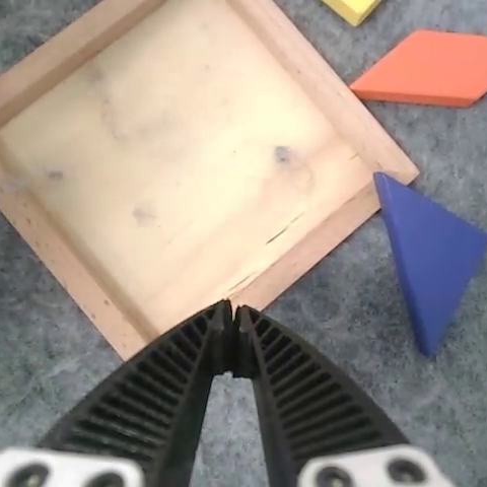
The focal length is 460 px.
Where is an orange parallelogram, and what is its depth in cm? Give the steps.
Pixel: (440, 70)
Edges: (440, 106), (446, 31)
Apparent size = sqrt((446 - 440)^2 + (106 - 31)^2) = 75 px
True size: about 2.8 cm
Distance = focal length * true size / apparent size = 460 * 2.8 / 75 = 17.2 cm
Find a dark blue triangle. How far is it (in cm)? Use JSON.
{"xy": [430, 254], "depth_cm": 16.4}
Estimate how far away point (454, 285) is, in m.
0.164
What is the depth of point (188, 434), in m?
0.093
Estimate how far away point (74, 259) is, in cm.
16.5
